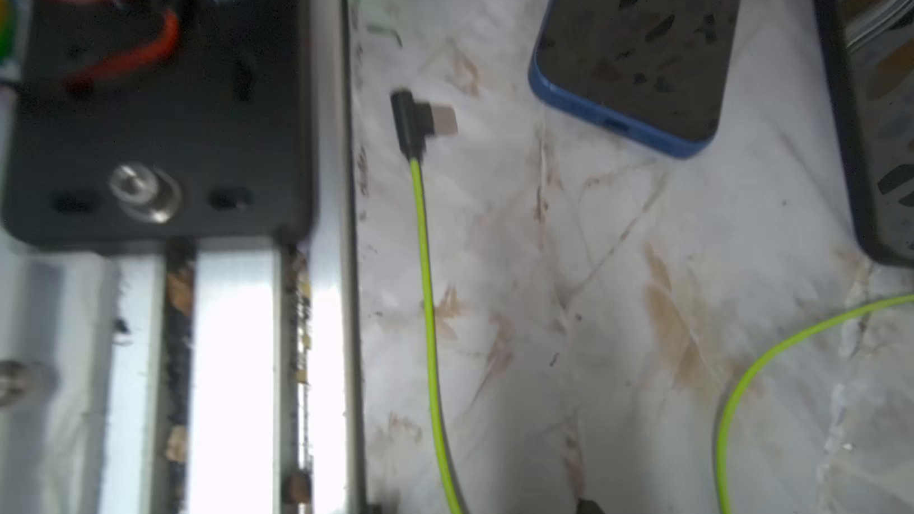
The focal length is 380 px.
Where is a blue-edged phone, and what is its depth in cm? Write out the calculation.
Location: (632, 55)
Edges: (539, 37), (727, 69)
Apparent span = sqrt((727 - 539)**2 + (69 - 37)**2) = 191 px
Real span ~ 7.3 cm
Depth = focal length * real span / apparent span = 380 * 7.3 / 191 = 14.5 cm
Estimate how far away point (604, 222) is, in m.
0.128
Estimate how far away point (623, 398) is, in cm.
11.7
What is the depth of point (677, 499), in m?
0.113
